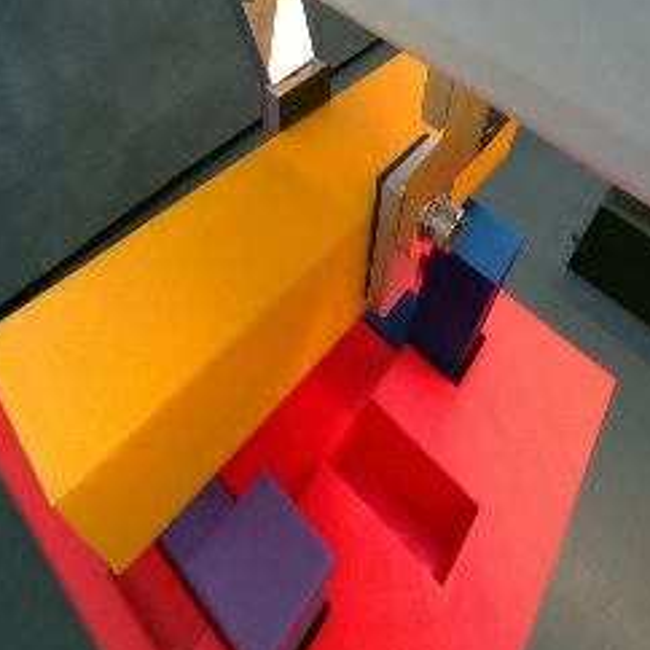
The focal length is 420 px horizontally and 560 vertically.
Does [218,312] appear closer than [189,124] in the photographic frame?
Yes

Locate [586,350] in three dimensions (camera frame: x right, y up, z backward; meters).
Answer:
(0.187, -0.014, -0.303)

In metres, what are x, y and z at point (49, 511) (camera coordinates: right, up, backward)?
(-0.112, -0.057, -0.167)

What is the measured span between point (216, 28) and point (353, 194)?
313 mm

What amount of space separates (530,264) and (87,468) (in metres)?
0.343

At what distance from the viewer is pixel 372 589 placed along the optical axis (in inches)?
6.57

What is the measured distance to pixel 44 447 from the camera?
75 mm

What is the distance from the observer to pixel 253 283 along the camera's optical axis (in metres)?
0.098

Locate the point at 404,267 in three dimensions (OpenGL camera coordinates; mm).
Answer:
(24, 13, -128)

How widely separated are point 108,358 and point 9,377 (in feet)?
0.062

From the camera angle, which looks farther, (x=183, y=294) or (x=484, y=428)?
(x=484, y=428)

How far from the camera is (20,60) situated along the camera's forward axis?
275 millimetres

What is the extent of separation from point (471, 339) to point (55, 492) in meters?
0.171

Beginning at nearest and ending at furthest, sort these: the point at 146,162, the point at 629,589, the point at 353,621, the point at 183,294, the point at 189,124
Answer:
the point at 183,294 < the point at 353,621 < the point at 629,589 < the point at 146,162 < the point at 189,124

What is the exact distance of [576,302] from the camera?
325 millimetres

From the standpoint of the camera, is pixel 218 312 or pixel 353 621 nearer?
pixel 218 312

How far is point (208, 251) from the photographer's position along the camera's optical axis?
0.335ft

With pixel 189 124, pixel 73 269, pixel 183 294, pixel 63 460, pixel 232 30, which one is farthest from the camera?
pixel 232 30

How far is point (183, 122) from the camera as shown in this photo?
1.139ft

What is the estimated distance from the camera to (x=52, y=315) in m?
0.089

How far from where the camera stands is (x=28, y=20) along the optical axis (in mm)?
277

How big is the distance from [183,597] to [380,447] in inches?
4.17

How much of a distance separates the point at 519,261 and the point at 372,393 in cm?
19.0
